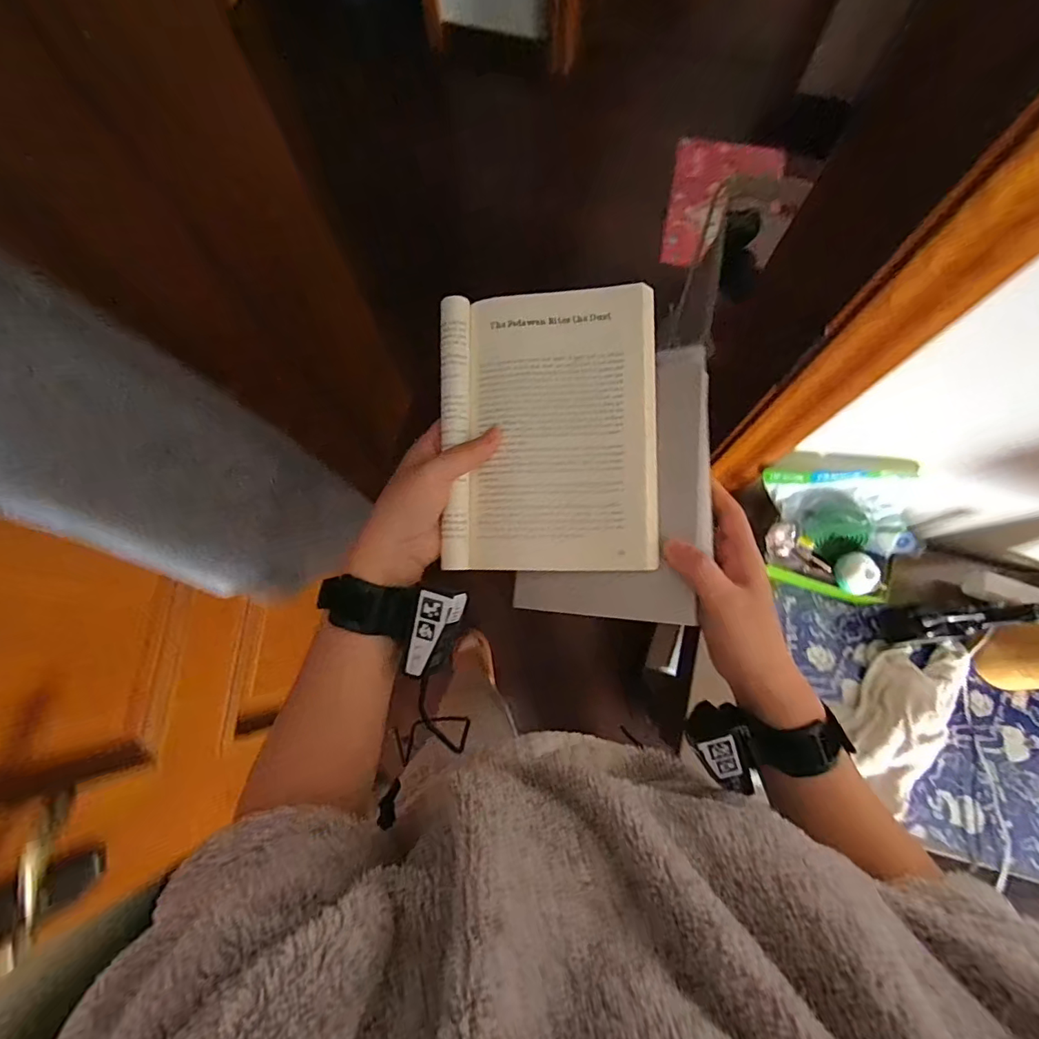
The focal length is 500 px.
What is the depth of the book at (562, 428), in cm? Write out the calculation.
Opposite edges: (549, 293), (549, 571)
Real size ~ 20.6 cm
Apparent size = 571 - 293 = 278 px
Depth = focal length * real size / apparent size = 500 * 20.6 / 278 = 37.1 cm
